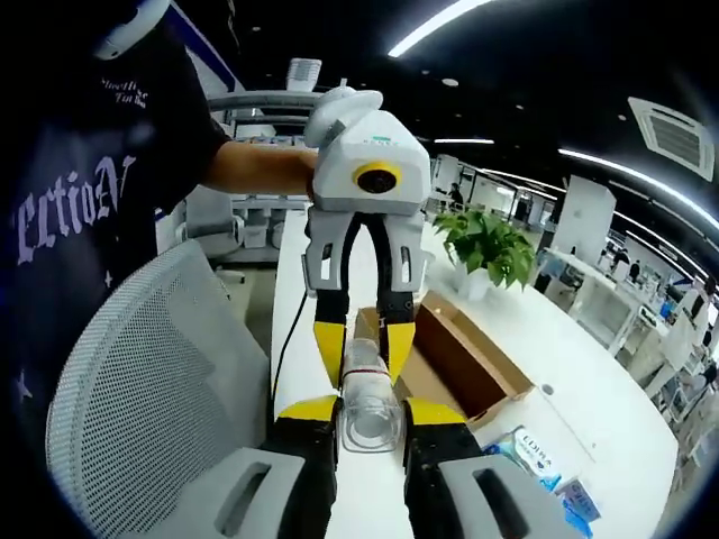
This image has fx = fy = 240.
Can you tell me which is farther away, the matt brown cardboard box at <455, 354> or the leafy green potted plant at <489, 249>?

the leafy green potted plant

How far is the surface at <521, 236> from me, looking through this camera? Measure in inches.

25.5 inches

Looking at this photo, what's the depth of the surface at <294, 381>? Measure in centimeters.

38.5 centimeters

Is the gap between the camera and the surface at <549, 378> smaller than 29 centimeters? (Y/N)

N

